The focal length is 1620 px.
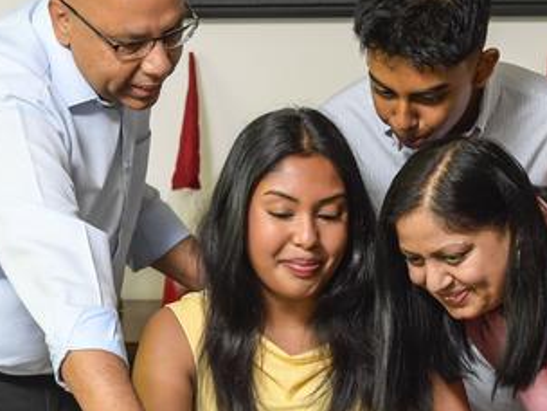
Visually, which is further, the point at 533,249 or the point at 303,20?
the point at 303,20

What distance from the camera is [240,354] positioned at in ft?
6.95

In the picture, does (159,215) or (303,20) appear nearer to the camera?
(159,215)

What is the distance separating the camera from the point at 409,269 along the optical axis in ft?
6.55

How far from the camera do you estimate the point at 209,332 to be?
2128 mm

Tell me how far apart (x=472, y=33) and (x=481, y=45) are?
44 mm

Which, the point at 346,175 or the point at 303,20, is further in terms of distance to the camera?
the point at 303,20

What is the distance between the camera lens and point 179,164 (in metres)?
3.17

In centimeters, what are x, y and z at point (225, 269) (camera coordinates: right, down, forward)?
(-6, 8, 210)

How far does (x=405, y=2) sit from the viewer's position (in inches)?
84.8

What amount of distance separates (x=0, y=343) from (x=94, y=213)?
215mm

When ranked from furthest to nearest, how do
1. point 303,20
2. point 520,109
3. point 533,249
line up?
point 303,20
point 520,109
point 533,249

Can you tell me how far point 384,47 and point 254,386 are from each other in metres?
0.48

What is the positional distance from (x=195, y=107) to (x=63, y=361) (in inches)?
54.5

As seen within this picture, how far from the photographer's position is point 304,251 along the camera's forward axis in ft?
6.66

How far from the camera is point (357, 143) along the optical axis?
2398mm

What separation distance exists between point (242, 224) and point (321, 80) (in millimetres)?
1135

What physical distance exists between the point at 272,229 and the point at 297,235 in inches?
1.4

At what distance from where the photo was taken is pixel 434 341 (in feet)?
6.79

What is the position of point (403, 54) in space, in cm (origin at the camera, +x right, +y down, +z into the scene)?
(17, -20, 210)

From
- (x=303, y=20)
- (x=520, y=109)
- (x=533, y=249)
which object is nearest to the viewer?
(x=533, y=249)

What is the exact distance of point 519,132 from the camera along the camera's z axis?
7.85 feet

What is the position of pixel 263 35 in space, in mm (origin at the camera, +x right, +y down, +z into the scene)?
(-19, -331, 3159)
